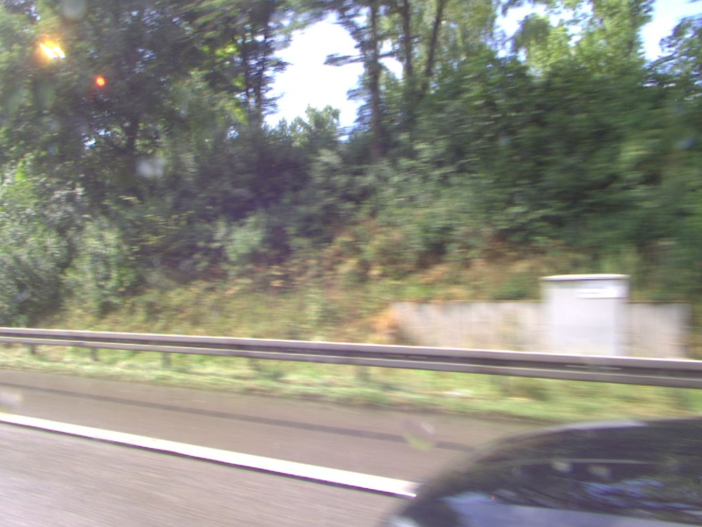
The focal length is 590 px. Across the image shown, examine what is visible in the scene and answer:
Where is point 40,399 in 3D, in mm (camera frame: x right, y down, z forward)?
(-4493, 1876, 8140)

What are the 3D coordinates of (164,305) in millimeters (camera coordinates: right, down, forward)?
(-4845, 1029, 14997)

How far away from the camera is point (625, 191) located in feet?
39.6

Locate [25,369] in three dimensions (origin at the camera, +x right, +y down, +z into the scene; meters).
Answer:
(-6.56, 2.04, 11.34)

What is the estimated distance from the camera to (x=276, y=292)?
14.6 meters

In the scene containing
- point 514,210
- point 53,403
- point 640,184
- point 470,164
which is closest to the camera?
point 53,403

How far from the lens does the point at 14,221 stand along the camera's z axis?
19556 millimetres

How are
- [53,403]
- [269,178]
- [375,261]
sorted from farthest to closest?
[269,178]
[375,261]
[53,403]

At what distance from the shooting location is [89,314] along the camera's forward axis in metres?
15.8

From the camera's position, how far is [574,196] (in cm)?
1229

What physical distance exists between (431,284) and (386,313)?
1.41m

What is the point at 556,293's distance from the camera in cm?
933

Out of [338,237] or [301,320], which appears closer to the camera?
[301,320]

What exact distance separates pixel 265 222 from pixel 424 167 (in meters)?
4.37

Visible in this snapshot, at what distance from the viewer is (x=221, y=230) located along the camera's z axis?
16034mm

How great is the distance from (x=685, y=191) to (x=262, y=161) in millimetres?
11009

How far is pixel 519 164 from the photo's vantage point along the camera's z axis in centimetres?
1390

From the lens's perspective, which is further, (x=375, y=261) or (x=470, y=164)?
(x=470, y=164)

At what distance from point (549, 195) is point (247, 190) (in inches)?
318

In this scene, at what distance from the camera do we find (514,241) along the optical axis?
13155 millimetres

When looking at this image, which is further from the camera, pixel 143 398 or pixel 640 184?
pixel 640 184

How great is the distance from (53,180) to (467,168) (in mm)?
15603

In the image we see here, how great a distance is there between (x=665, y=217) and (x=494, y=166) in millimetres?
3865
